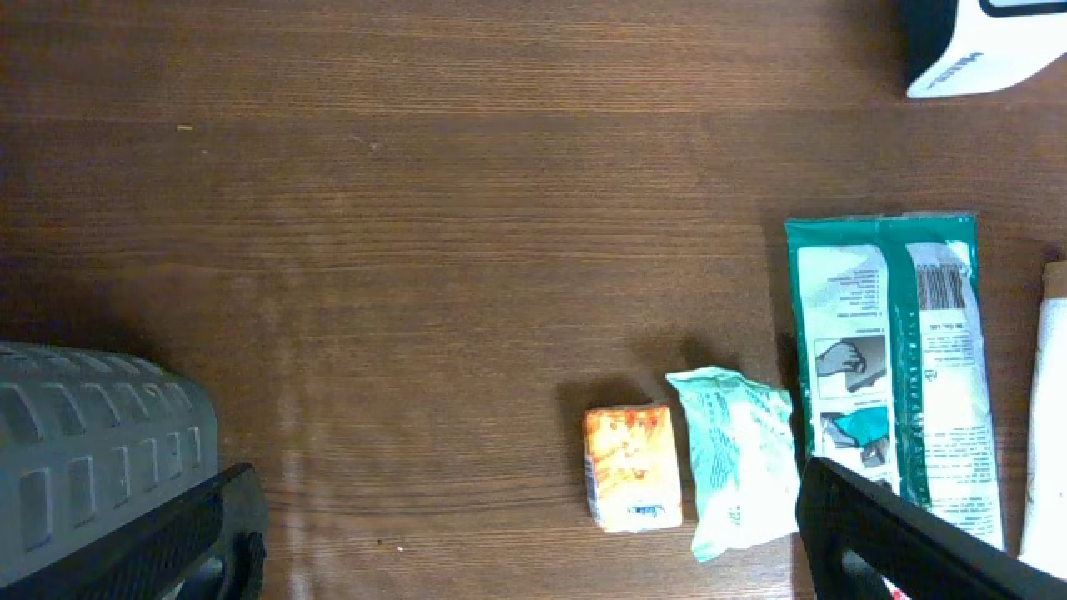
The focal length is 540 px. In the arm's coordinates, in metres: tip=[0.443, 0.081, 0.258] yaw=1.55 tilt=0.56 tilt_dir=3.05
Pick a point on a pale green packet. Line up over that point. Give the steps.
Pale green packet: at (742, 450)
Where the gripper would land: (515, 391)
Gap right in the image ~ 0.135 m
Gap up in the image ~ -0.032 m
Image right, in the arm's axes = (cos(yaw), sin(yaw)) = (cos(1.55), sin(1.55)) = (0.021, 1.000)
Image up, in the arm's axes = (-sin(yaw), cos(yaw)) = (-1.000, 0.021)
Move = gap right * image right + gap up * image up = 0.135 * (0.021, 1.000) + (-0.032) * (-1.000, 0.021) = (0.035, 0.134) m
Goal = tip + move = (0.443, 0.081) + (0.035, 0.134) = (0.478, 0.215) m
Distance to move = sqrt(0.035**2 + 0.134**2) = 0.138 m
Already lined up (within 0.02 m)? 0.138 >= 0.02, so no
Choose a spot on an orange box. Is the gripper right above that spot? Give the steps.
Orange box: at (631, 457)
Where the gripper would land: (515, 391)
Gap right in the image ~ 0.072 m
Gap up in the image ~ -0.039 m
Image right, in the arm's axes = (cos(yaw), sin(yaw)) = (cos(1.55), sin(1.55)) = (0.021, 1.000)
Image up, in the arm's axes = (-sin(yaw), cos(yaw)) = (-1.000, 0.021)
Move = gap right * image right + gap up * image up = 0.072 * (0.021, 1.000) + (-0.039) * (-1.000, 0.021) = (0.041, 0.071) m
Goal = tip + move = (0.443, 0.081) + (0.041, 0.071) = (0.484, 0.152) m
Distance to move = sqrt(0.041**2 + 0.071**2) = 0.082 m
Lined up (within 0.02 m)? 0.082 >= 0.02, so no
